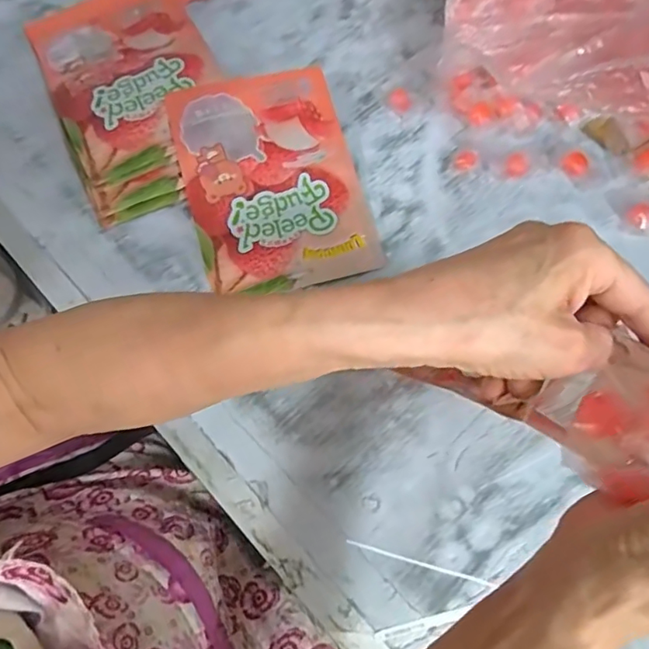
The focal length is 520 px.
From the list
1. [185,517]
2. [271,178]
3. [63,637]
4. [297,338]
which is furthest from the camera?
[271,178]

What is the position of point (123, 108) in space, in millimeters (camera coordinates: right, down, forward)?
(-191, -206, 497)

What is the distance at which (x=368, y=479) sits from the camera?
40.3 centimetres

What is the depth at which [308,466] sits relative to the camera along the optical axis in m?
0.407

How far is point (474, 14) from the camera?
473 millimetres

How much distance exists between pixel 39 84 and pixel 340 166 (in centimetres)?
33.7

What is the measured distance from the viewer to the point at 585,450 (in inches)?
8.97

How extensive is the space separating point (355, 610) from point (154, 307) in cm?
26.0

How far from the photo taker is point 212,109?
49.6 cm

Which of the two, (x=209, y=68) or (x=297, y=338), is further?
(x=209, y=68)

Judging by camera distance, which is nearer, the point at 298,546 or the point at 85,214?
the point at 298,546

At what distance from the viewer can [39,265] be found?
48.8 cm

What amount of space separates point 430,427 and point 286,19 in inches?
18.60

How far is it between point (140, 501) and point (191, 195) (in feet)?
0.890

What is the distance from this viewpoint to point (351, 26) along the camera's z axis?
58.0 centimetres

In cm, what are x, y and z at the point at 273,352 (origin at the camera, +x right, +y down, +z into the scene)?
(-2.3, 1.2, 23.2)

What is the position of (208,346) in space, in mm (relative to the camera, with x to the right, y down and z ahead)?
(-54, 10, 244)

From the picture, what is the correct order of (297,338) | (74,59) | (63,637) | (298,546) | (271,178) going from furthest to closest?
(74,59) > (271,178) > (298,546) > (63,637) > (297,338)

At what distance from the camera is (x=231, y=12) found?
0.596m

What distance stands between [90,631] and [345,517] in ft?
0.651

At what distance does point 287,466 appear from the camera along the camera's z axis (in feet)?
1.337

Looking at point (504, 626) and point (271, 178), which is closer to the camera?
point (504, 626)

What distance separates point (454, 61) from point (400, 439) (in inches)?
13.00
